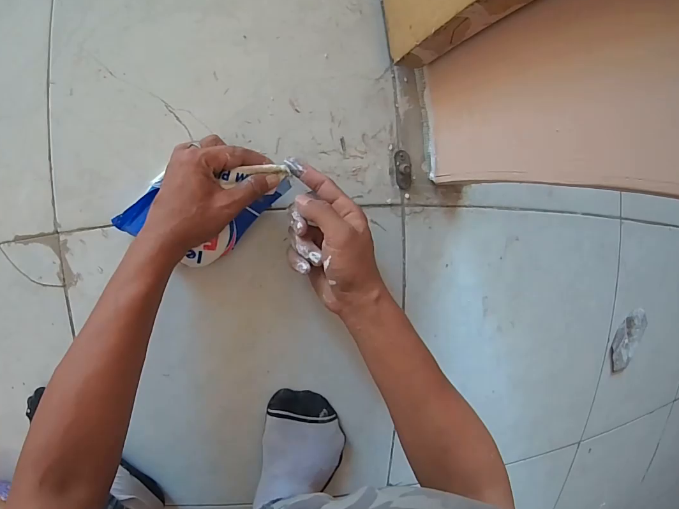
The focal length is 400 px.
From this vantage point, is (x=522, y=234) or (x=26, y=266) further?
(x=522, y=234)

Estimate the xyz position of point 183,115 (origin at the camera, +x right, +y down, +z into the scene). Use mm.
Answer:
(-161, -157, 388)

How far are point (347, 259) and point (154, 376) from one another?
0.903 feet

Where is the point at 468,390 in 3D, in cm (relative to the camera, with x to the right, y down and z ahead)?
(18.9, 18.3, 51.3)

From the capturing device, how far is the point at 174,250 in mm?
320

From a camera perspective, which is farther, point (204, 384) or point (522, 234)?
point (522, 234)

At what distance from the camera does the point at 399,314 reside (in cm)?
36.2

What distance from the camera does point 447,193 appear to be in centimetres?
46.5

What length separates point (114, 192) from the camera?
0.381m

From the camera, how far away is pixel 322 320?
0.445 meters

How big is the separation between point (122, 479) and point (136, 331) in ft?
0.767

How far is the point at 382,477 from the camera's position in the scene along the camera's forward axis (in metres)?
0.503

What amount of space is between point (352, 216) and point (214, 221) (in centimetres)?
12.9

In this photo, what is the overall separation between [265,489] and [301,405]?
12.1cm

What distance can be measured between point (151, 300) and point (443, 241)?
335 mm

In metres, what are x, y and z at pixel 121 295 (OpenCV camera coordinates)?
(-0.177, 0.031, 0.286)

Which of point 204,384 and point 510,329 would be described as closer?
point 204,384

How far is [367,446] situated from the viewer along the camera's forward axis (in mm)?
487

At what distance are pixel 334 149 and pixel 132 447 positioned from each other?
0.455 metres

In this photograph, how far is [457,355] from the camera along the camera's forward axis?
0.497m

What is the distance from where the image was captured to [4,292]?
356 mm
